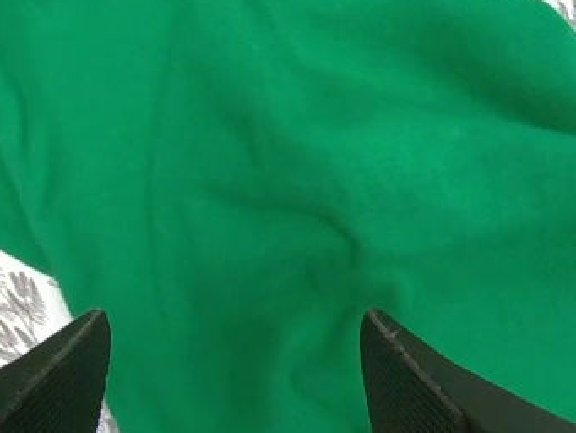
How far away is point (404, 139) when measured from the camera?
6.98 inches

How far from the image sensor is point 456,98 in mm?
198

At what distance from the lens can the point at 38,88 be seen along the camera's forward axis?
21.4 centimetres

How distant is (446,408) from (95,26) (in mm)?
170

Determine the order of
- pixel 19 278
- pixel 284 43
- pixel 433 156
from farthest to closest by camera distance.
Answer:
pixel 19 278 > pixel 284 43 > pixel 433 156

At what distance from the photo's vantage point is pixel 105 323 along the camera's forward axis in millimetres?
142

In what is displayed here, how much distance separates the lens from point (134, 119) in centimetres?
21.1

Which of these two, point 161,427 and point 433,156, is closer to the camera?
point 433,156

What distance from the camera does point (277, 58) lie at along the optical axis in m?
0.194

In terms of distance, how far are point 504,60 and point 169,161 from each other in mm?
103

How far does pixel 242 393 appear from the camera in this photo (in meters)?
0.212

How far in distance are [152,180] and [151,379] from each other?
6.5 centimetres

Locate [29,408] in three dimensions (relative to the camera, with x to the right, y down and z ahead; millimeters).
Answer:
(-37, 27, 91)

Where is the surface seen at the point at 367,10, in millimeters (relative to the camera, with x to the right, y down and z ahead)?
(23, -61, 201)

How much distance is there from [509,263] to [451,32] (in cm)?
6.8

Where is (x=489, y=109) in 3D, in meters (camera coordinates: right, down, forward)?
(0.058, -0.031, 0.197)

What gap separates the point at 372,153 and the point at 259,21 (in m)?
0.056

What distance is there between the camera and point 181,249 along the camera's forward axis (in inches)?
8.15

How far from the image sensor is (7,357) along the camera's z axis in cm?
22.2

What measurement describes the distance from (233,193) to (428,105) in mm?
61

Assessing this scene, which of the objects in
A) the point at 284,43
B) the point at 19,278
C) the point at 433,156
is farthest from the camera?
the point at 19,278

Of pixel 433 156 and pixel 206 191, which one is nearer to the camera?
pixel 433 156
